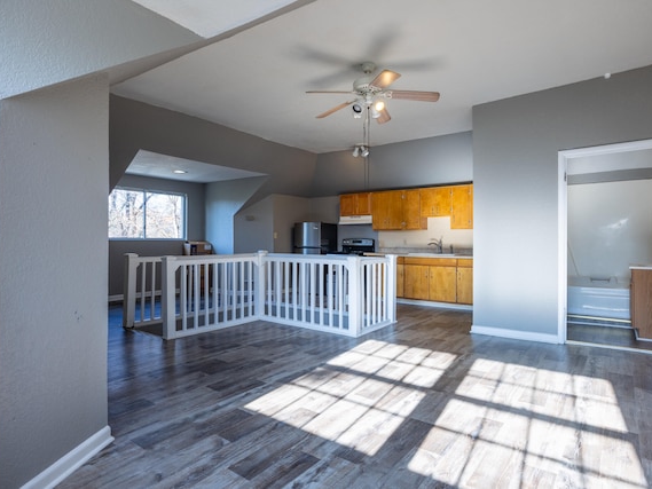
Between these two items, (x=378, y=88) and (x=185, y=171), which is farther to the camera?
(x=185, y=171)

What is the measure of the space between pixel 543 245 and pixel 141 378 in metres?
4.15

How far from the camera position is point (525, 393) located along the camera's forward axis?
284 centimetres

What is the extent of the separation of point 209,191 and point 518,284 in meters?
6.36

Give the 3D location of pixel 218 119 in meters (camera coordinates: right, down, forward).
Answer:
(-1.47, -1.71, 5.24)

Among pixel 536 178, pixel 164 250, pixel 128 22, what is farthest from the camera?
pixel 164 250

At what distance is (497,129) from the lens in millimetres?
4483

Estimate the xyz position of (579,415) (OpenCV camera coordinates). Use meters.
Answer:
(1.61, 1.09, 2.49)

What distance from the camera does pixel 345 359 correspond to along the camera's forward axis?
3601mm

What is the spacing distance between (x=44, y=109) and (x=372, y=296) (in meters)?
3.97

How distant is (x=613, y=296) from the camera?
17.4ft

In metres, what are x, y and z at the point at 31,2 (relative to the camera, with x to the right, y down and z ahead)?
(-1.11, -0.91, 1.42)

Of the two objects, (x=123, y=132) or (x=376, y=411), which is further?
(x=123, y=132)

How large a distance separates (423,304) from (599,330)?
256cm

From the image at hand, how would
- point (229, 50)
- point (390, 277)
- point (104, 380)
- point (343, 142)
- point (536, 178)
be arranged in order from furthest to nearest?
point (343, 142), point (390, 277), point (536, 178), point (229, 50), point (104, 380)

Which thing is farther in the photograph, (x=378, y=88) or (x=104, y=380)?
(x=378, y=88)

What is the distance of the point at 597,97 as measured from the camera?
3948mm

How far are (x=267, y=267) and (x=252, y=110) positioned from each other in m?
2.18

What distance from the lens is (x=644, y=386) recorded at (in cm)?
297

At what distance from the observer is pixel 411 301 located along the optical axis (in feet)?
22.7

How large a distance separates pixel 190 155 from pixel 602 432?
18.3 ft

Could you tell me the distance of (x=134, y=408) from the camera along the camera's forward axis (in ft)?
8.24

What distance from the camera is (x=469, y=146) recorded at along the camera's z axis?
19.3ft
